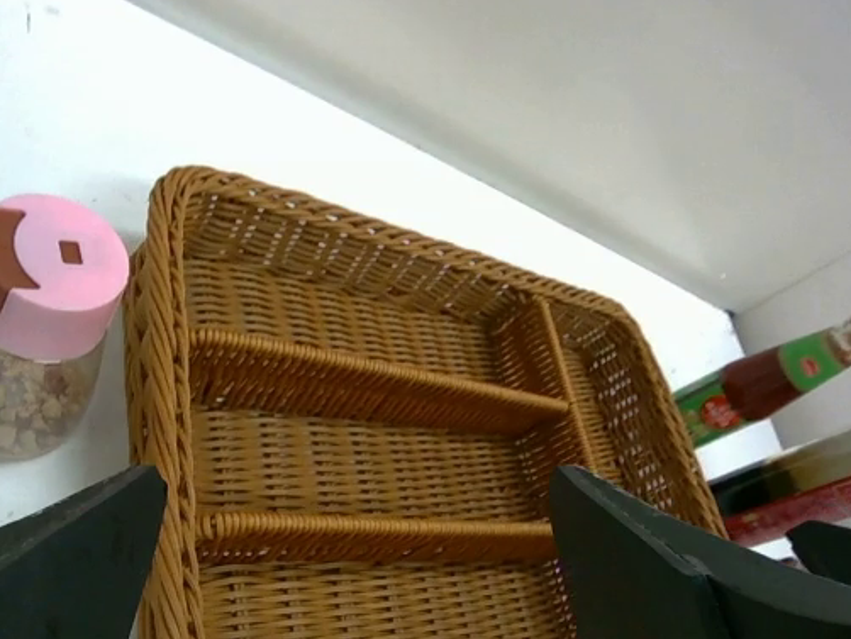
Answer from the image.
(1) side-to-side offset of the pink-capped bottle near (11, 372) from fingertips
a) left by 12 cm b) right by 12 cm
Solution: a)
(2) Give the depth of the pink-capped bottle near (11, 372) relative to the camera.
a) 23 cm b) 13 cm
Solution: a)
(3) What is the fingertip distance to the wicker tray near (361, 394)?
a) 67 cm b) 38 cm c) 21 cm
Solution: c)
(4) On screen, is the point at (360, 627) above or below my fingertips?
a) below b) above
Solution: a)
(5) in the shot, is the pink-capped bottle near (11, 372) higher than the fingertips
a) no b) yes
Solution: b)
